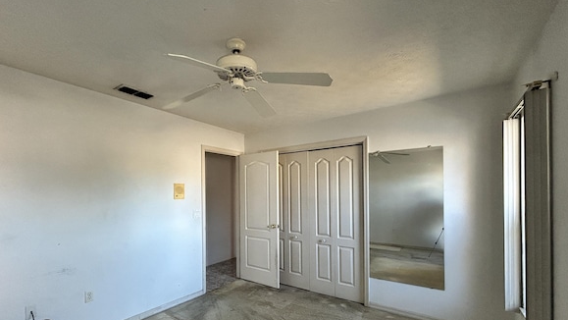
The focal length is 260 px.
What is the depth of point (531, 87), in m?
1.558
